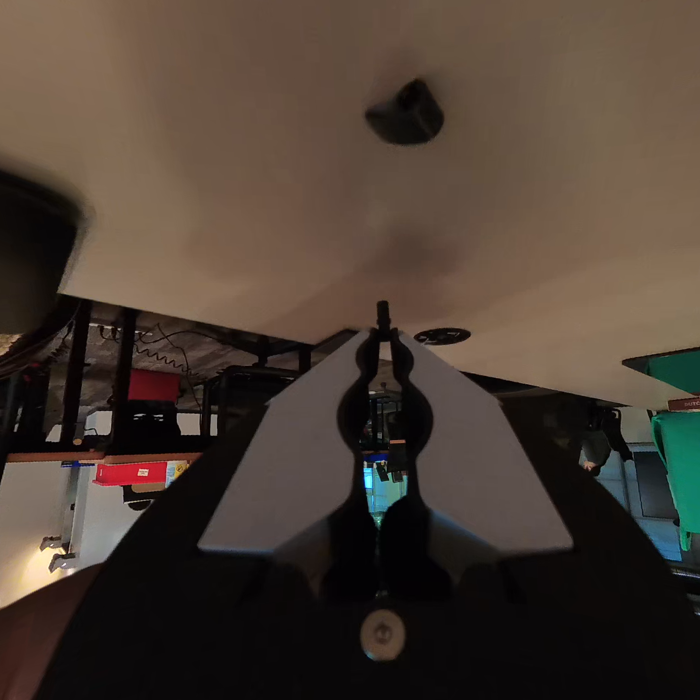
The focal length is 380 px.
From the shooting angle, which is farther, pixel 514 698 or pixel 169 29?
pixel 169 29

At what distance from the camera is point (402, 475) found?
15.845 ft

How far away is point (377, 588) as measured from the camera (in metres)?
0.097

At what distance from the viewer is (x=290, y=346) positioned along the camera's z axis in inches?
88.07

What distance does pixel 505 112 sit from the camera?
0.081 metres

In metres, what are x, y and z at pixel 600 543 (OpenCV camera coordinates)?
(0.042, 0.033, 0.058)

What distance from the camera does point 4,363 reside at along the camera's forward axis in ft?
1.545

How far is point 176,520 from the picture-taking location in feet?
0.231

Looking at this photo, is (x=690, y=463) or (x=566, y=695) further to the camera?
(x=690, y=463)

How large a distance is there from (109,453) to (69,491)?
15.344 ft

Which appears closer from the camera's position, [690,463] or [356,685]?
[356,685]

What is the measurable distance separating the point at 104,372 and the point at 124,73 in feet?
11.889

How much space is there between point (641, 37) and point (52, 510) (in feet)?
21.606

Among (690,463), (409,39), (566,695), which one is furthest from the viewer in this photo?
(690,463)

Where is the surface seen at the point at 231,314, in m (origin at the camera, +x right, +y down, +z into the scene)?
(-0.056, -0.016, 0.197)

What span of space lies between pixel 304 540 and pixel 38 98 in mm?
99

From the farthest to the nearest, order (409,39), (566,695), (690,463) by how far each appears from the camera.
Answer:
(690,463) > (409,39) > (566,695)

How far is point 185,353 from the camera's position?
2.568m

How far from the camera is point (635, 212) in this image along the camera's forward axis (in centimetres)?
11.1

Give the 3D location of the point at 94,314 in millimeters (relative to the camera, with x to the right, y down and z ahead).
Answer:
(-1309, -165, 2169)

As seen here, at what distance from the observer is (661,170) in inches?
3.71

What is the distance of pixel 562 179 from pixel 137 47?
0.097 m

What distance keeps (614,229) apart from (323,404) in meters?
0.111
